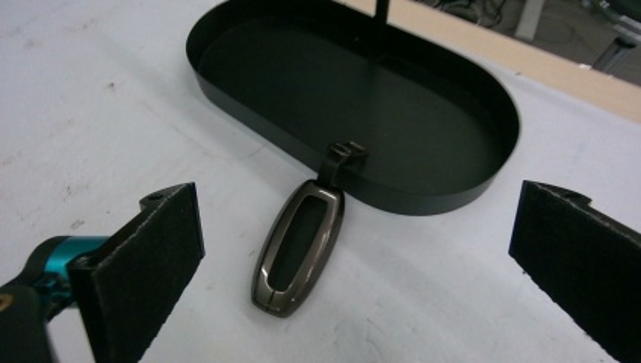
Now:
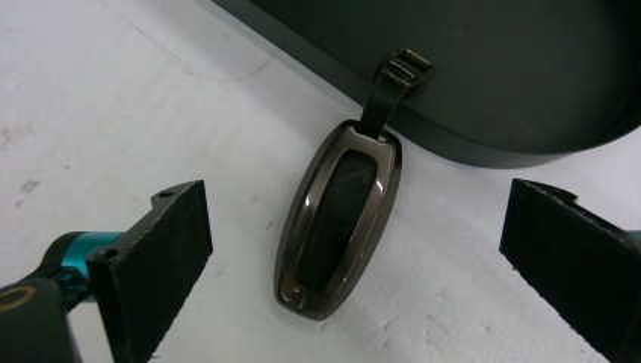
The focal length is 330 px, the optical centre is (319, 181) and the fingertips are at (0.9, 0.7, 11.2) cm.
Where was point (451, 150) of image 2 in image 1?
[379, 200]
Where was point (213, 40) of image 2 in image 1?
[225, 135]
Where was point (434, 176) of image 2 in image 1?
[370, 220]
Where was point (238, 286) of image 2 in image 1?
[222, 297]
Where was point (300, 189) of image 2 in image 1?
[274, 224]
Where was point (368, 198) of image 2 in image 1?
[320, 225]
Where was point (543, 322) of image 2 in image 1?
[454, 324]
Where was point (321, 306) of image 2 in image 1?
[284, 302]
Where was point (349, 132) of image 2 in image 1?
[310, 184]
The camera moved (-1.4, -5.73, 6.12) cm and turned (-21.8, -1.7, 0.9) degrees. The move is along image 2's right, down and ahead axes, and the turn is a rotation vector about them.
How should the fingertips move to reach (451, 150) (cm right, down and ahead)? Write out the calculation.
In image 1: (379, 200)
Lens distortion: small
Without the rotation = (379, 200) rotated by (21.8, 1.7, -0.9) degrees = (392, 69)
Shift in y = 69 - 150 = -81 px
Pixels from centre = 69 - 181 = -112 px
Depth = (focal length · move down - pixels from centre · move ahead) / shift = (330 · (-5.73) - (-112) · 6.12) / (-81) = (-1890.9 - (-685.44)) / (-81) = -1205.46 / (-81) = 14.9 cm
Right of the camera = (x - centre x) · depth / focal length = (451 - 319) · 14.9 / 330 = 6.0 cm
Down from the camera = (y - centre y) · depth / focal length = (150 - 181) · 14.9 / 330 = -1.4 cm
From the fingertips = (right, down, depth) - fingertips = (6.0, -1.4, 14.9) - (0.9, 0.7, 11.2) = (5.1, -2.1, 3.7) cm
If I closed now, would that point be between the fingertips? no
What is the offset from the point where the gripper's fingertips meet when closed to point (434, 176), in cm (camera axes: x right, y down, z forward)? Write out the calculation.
In image 1: (370, 220)
Lens distortion: small
Without the rotation = (370, 220) rotated by (21.8, 1.7, -0.9) degrees = (381, 91)
Shift in y = 91 - 176 = -85 px
Pixels from centre = 91 - 181 = -90 px
Depth = (focal length · move down - pixels from centre · move ahead) / shift = (330 · (-5.73) - (-90) · 6.12) / (-85) = (-1890.9 - (-550.8)) / (-85) = -1340.1 / (-85) = 15.8 cm
Right of the camera = (x - centre x) · depth / focal length = (434 - 319) · 15.8 / 330 = 5.5 cm
Down from the camera = (y - centre y) · depth / focal length = (176 - 181) · 15.8 / 330 = -0.2 cm
From the fingertips = (right, down, depth) - fingertips = (5.5, -0.2, 15.8) - (0.9, 0.7, 11.2) = (4.6, -0.9, 4.6) cm
If I closed now, would that point be between the fingertips? no
